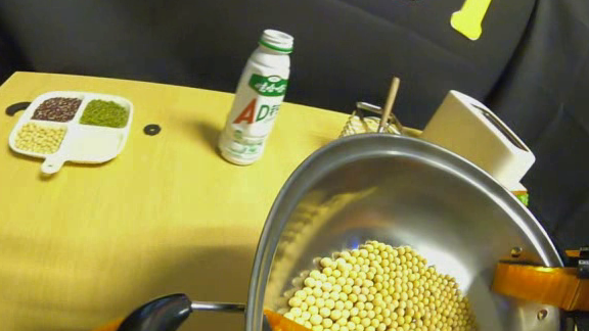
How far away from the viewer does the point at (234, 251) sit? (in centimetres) The depth is 32.5 centimetres.
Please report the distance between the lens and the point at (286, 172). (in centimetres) The point at (286, 172) sits about 46.7 centimetres away.
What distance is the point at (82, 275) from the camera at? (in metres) The camera is 0.231 metres from the point at (82, 275).
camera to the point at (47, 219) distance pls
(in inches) Its depth is about 10.1 inches.
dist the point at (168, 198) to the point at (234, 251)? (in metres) 0.104 metres or so.
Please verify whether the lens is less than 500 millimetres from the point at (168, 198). yes
